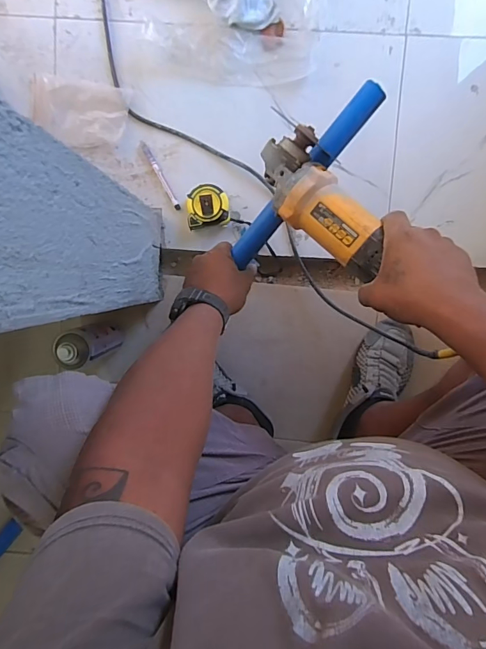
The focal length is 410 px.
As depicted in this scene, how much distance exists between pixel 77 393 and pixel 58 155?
216 mm

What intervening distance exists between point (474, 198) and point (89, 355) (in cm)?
70.8

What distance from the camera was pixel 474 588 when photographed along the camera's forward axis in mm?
229

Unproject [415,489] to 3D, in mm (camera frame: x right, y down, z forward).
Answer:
(124, 119, 297)

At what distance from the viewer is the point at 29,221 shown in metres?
0.32

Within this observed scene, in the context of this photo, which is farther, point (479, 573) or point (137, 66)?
point (137, 66)

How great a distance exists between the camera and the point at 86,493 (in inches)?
11.08

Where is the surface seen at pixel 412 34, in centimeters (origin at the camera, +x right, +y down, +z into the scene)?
(28.9, -49.3, 70.2)

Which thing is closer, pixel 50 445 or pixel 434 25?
pixel 50 445

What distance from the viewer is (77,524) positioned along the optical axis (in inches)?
10.14

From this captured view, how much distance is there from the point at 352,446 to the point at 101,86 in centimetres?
71.0

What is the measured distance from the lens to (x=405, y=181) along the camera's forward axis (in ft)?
2.40

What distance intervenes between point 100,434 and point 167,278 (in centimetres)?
50.7

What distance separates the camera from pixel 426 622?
21.8cm

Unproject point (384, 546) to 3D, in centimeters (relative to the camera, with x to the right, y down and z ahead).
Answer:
(9.7, 15.1, 28.2)

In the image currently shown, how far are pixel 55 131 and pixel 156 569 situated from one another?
2.509ft

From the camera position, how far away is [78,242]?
1.342 feet

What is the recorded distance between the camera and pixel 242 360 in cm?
80.2

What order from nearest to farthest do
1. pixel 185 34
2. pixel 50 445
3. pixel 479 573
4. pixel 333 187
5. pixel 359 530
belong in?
pixel 479 573, pixel 359 530, pixel 50 445, pixel 333 187, pixel 185 34

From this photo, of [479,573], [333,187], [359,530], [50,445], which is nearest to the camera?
[479,573]

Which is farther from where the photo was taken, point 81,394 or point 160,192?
point 160,192

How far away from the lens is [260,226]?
56.3cm

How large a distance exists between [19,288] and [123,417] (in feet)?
0.41
